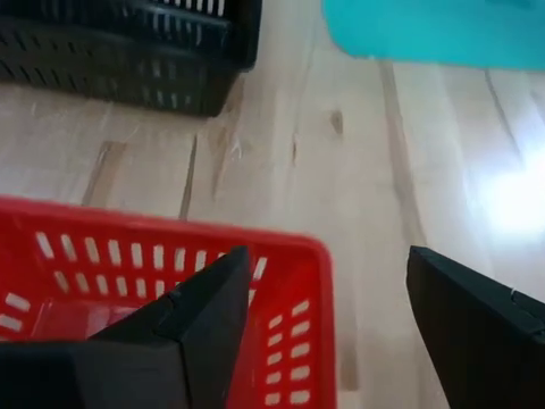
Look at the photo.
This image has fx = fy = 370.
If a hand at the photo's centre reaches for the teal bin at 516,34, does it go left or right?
Right

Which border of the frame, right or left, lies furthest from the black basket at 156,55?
Right

